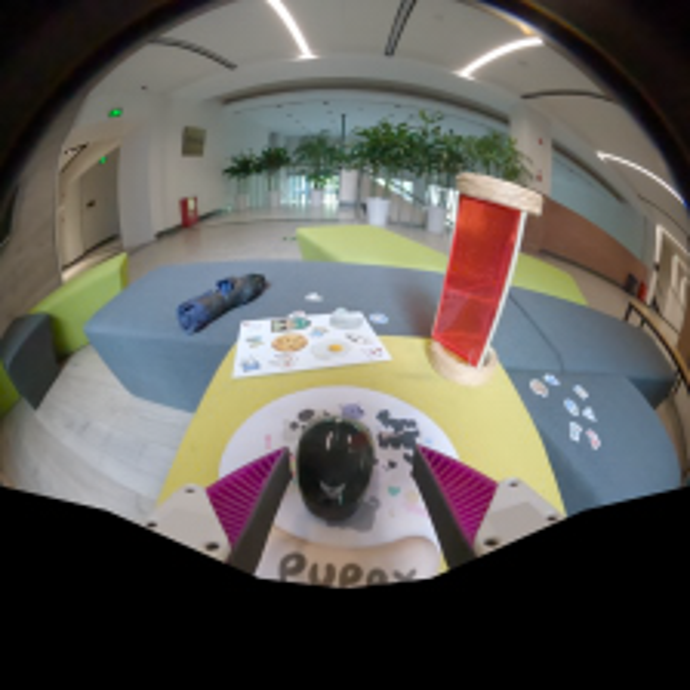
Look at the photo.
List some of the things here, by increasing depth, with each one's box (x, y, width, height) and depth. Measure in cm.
small sticker: [240, 357, 19, 16], 34.4 cm
green bench: [296, 225, 292, 80], 105.1 cm
green potted plant: [351, 120, 65, 105], 292.0 cm
red fire extinguisher box: [179, 197, 18, 31], 394.5 cm
green potted plant: [293, 132, 46, 74], 482.1 cm
green potted plant: [256, 148, 37, 58], 485.9 cm
green potted plant: [222, 151, 40, 58], 488.5 cm

